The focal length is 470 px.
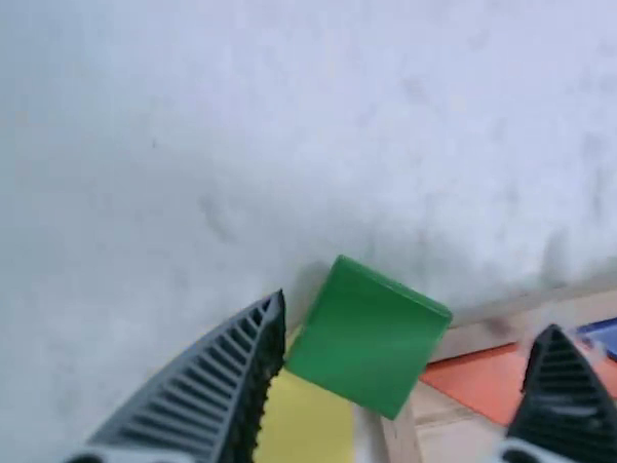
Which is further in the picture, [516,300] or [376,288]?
[516,300]

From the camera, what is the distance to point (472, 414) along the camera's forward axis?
145 millimetres

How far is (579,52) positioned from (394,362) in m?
0.093

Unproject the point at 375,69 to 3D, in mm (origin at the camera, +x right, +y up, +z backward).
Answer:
(18, 43, -122)

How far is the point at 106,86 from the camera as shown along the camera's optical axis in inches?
4.85

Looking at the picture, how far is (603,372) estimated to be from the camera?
136 millimetres

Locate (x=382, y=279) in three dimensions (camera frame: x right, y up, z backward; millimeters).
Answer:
(18, -12, -117)

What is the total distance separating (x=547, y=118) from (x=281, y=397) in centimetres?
10.6

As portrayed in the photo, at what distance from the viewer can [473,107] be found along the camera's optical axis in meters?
0.125

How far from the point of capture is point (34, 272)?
5.22 inches

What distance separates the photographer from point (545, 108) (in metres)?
0.125

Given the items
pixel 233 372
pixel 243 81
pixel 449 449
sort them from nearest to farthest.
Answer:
pixel 233 372, pixel 243 81, pixel 449 449

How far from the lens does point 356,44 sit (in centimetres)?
12.1

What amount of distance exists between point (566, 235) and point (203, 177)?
103 millimetres

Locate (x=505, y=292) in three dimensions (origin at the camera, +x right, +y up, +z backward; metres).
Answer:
(0.057, -0.017, -0.137)

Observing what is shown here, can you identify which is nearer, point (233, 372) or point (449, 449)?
point (233, 372)

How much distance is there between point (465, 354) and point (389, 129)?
6.7 centimetres

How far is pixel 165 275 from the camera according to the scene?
0.134 m

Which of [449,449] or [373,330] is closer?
[373,330]

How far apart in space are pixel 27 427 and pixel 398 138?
14.2 cm

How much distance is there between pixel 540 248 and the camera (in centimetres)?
13.4

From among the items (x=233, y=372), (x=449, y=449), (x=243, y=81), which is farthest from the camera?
(x=449, y=449)

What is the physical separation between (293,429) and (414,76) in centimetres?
10.6
